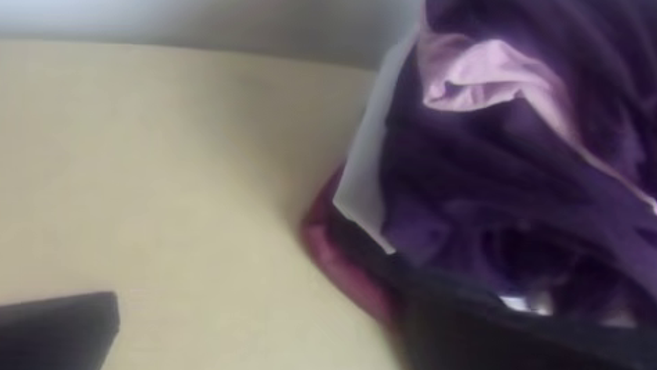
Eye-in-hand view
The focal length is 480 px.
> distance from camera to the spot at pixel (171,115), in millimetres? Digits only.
366
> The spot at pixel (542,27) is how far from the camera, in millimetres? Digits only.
202
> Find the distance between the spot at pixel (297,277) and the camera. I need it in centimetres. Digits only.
29.9
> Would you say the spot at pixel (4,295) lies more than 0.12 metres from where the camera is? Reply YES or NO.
YES
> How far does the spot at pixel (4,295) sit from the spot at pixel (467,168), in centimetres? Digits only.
27.7
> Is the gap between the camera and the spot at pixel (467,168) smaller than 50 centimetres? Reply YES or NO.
YES
